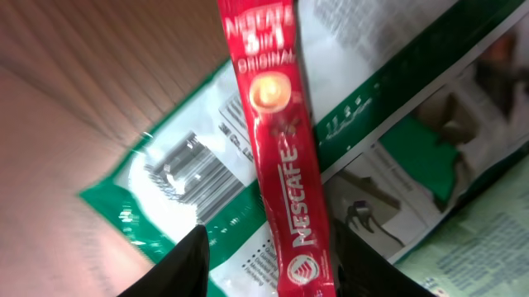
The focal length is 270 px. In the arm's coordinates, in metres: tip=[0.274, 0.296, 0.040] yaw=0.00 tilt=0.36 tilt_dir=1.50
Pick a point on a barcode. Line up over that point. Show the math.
Barcode: at (192, 176)
Going straight down, the gripper lands at: (260, 214)
Gap right in the image ≈ -0.032 m
Gap up in the image ≈ 0.018 m
Image right, in the arm's axes = (cos(yaw), sin(yaw)) = (cos(0.00), sin(0.00)) = (1.000, 0.000)
Image up, in the arm's axes = (-sin(yaw), cos(yaw)) = (0.000, 1.000)
Move = gap right * image right + gap up * image up = -0.032 * (1.000, 0.000) + 0.018 * (0.000, 1.000) = (-0.032, 0.018) m
Goal = tip + move = (0.274, 0.296) + (-0.032, 0.018) = (0.242, 0.314) m
Length of the move = sqrt((-0.032)^2 + 0.018^2) = 0.037 m
Already lined up (within 0.02 m)? 0.037 >= 0.02, so no
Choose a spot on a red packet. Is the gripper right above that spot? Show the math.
Red packet: at (258, 20)
Going straight down, the gripper lands at: (260, 214)
Gap right in the image ≈ -0.001 m
Gap up in the image ≈ 0.087 m
Image right, in the arm's axes = (cos(yaw), sin(yaw)) = (cos(0.00), sin(0.00)) = (1.000, 0.000)
Image up, in the arm's axes = (-sin(yaw), cos(yaw)) = (0.000, 1.000)
Move = gap right * image right + gap up * image up = -0.001 * (1.000, 0.000) + 0.087 * (0.000, 1.000) = (-0.001, 0.087) m
Goal = tip + move = (0.274, 0.296) + (-0.001, 0.087) = (0.273, 0.383) m
Length of the move = sqrt((-0.001)^2 + 0.087^2) = 0.087 m
Lined up (within 0.02 m)? 0.087 >= 0.02, so no
